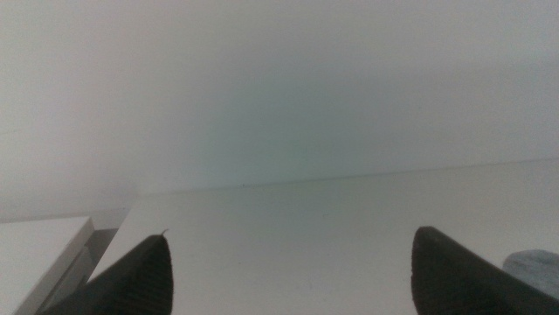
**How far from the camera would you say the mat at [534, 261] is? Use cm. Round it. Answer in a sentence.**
The distance from the camera to the mat at [534, 261] is 42 cm.

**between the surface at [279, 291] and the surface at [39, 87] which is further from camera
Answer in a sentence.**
Given the surface at [279, 291] and the surface at [39, 87], the farther one from the lens is the surface at [39, 87].

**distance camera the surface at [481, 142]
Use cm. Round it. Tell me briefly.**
The surface at [481, 142] sits 65 cm from the camera.

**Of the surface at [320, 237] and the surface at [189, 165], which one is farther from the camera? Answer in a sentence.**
From the camera's viewpoint, the farther of the surface at [189, 165] and the surface at [320, 237] is the surface at [189, 165].

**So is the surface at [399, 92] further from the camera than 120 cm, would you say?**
no

